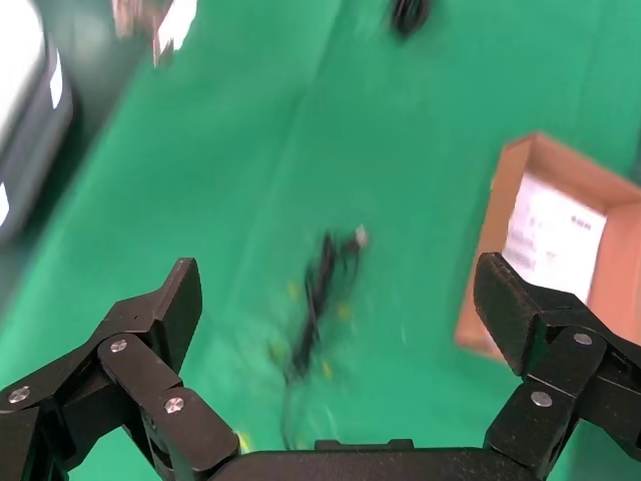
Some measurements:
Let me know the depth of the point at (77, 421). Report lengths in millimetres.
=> It's 91 millimetres away.
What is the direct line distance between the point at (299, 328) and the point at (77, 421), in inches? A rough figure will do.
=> Best guess: 13 inches.
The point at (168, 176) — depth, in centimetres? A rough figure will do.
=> It's roughly 39 centimetres from the lens.
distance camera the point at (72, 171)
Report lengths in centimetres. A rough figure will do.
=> Estimated at 37 centimetres.
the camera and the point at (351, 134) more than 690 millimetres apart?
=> no
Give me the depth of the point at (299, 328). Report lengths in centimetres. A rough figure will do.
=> Somewhere near 42 centimetres.
